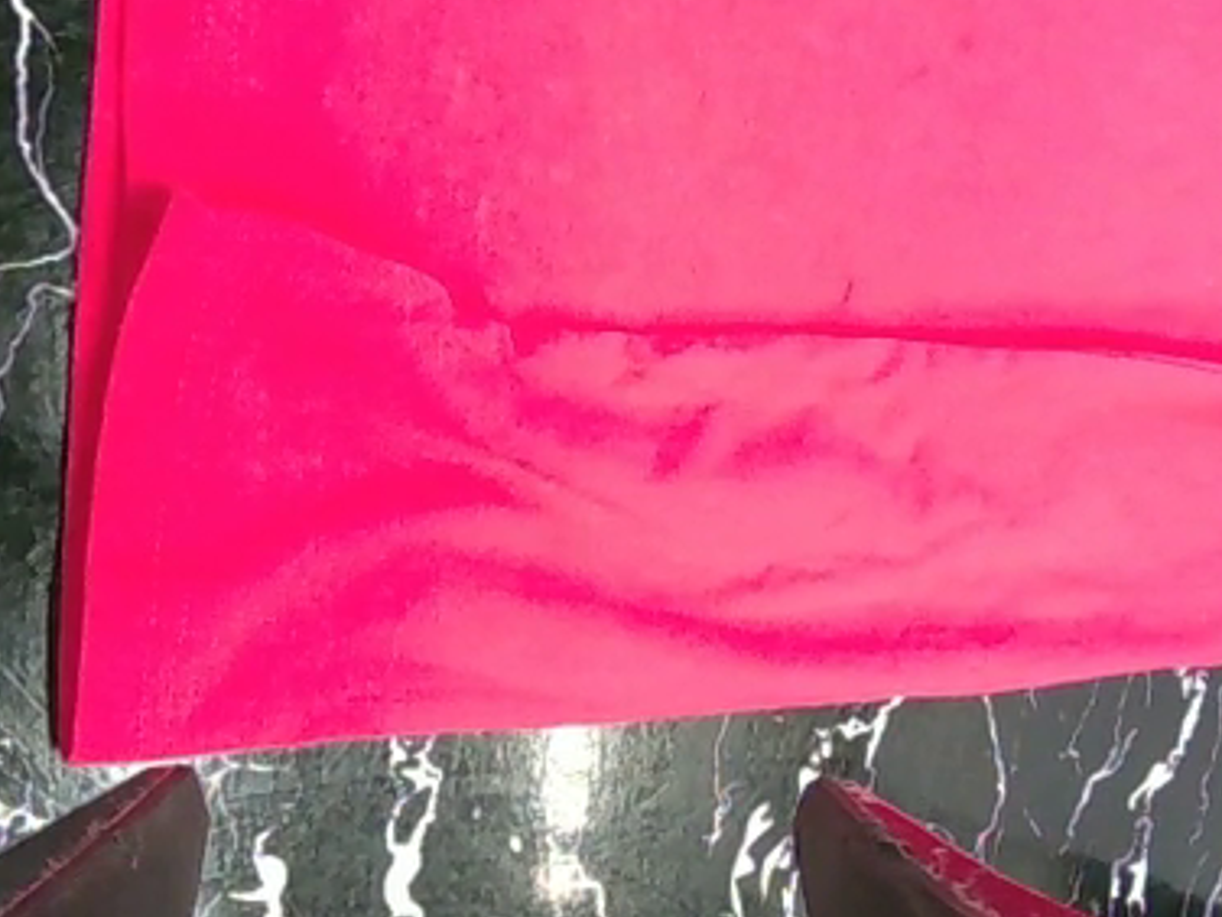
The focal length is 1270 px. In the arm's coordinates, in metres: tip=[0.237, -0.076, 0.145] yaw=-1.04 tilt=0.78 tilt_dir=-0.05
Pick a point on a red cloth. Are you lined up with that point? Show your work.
Red cloth: pixel (664, 281)
Where the gripper would land, going straight down: (209, 597)
Error right in the picture ≈ 0.113 m
Error up in the picture ≈ 0.065 m
Picture right, in the arm's axes = (cos(yaw), sin(yaw)) = (cos(-1.04), sin(-1.04)) = (0.506, -0.862)
Picture up, in the arm's axes = (-sin(yaw), cos(yaw)) = (0.862, 0.506)
Move = error right × picture right + error up × picture up = 0.113 × (0.506, -0.862) + 0.065 × (0.862, 0.506) = (0.113, -0.065) m
Goal = tip + move = (0.237, -0.076) + (0.113, -0.065) = (0.350, -0.141) m
Length of the move = √(0.113² + (-0.065)²) = 0.130 m
Lined up (within 0.02 m)? 0.130 ≥ 0.02, so no
